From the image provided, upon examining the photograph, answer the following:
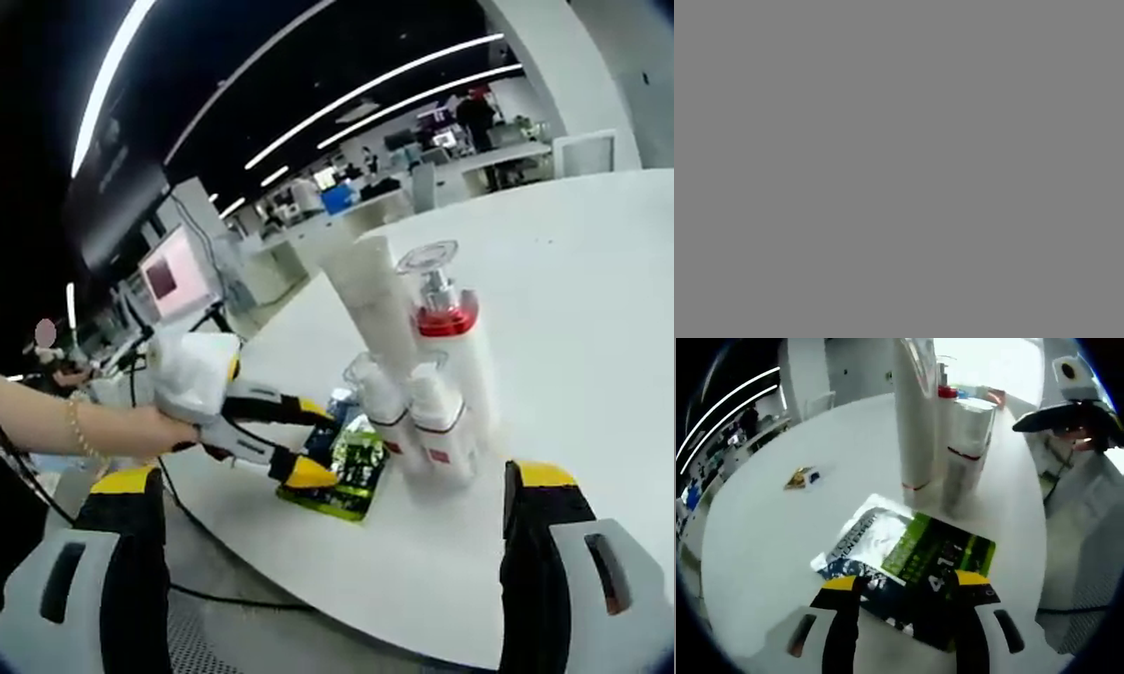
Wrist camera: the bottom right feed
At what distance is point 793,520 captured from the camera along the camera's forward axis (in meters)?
0.174

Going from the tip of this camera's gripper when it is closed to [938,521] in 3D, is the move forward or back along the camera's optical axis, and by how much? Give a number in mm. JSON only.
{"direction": "forward", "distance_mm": 34}

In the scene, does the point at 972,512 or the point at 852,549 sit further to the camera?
the point at 972,512

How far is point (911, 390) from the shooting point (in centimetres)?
8.1

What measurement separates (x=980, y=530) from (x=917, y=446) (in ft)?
0.380

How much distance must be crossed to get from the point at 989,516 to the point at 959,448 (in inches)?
4.20

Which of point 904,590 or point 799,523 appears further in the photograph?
point 799,523

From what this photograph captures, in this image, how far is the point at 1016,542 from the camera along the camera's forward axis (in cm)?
13.8

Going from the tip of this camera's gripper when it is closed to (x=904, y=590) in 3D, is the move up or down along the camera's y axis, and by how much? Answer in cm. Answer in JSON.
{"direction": "down", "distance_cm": 2.3}

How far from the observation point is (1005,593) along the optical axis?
10.2 cm

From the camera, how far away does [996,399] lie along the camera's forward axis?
0.808 m

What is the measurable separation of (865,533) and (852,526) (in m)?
0.020

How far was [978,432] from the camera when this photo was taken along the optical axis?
0.090 metres

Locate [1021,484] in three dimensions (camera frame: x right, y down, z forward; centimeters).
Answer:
(21.4, -3.8, 20.6)

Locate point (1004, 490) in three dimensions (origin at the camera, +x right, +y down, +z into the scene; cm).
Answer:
(16.1, -2.4, 19.7)

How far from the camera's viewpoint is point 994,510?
0.172 meters

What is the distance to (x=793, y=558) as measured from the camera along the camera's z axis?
13.5 centimetres

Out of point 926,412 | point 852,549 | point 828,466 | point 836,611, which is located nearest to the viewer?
point 836,611

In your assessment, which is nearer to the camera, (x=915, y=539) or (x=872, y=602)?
(x=872, y=602)

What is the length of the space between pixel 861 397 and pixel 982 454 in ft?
10.786

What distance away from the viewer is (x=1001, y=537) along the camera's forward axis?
0.477 ft

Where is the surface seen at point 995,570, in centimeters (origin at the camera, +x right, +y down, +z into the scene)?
(9.4, 6.7, 12.1)

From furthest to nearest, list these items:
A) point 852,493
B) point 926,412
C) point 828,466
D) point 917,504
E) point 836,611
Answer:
1. point 828,466
2. point 852,493
3. point 917,504
4. point 926,412
5. point 836,611

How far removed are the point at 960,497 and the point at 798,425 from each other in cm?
97.8

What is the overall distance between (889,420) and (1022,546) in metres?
0.483

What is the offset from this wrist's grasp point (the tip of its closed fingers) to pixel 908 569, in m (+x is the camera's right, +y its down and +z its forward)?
(0.007, 0.008, 0.002)

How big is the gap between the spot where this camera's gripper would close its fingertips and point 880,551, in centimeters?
2.6
